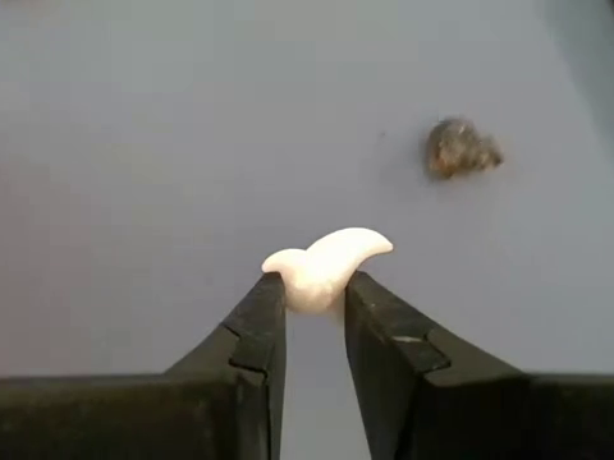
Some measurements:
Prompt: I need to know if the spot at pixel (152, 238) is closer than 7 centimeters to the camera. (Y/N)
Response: N

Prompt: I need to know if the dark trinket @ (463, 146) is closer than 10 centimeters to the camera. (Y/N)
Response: N

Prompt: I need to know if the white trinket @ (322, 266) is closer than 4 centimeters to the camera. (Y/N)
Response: N

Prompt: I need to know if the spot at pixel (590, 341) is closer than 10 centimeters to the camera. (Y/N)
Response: N

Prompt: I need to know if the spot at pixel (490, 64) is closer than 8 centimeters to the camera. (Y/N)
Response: N

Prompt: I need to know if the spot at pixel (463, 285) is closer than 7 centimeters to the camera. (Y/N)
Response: N

